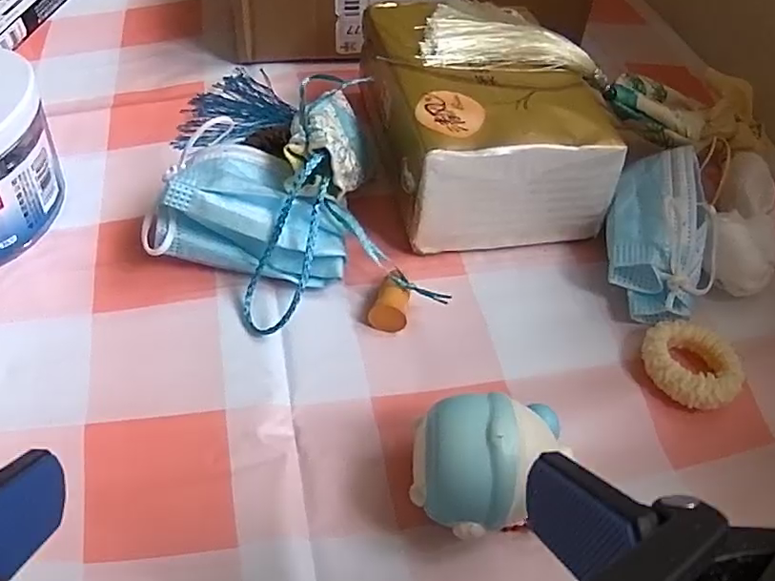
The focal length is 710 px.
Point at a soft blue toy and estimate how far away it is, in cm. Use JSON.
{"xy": [482, 469], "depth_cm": 20.6}
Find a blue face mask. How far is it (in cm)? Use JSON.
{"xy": [244, 221], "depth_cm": 28.3}
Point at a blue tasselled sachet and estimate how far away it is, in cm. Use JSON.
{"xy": [330, 135], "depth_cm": 29.3}
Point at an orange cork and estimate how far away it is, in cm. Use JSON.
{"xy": [387, 307], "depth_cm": 28.3}
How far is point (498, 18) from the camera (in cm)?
33.4
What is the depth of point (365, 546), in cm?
22.9
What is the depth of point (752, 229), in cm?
28.3
